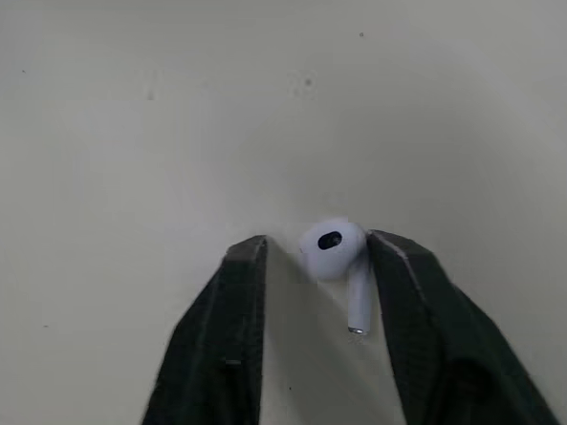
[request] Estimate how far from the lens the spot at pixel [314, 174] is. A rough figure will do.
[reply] 4 inches
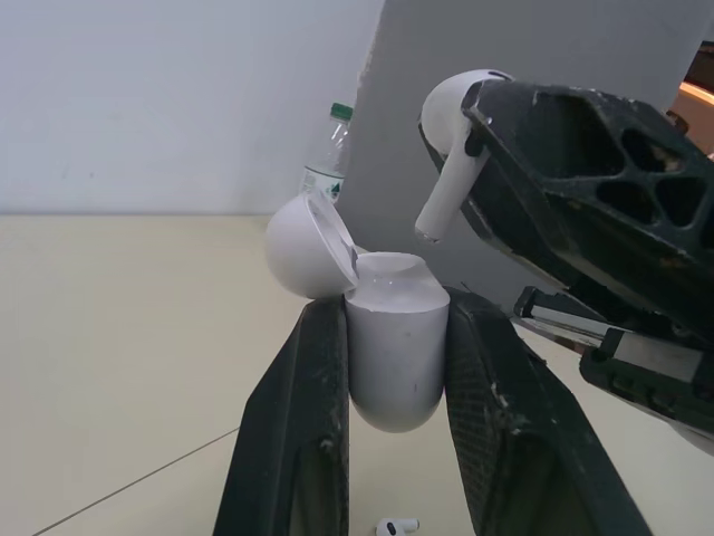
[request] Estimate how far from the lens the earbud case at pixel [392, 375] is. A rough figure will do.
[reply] 3 inches
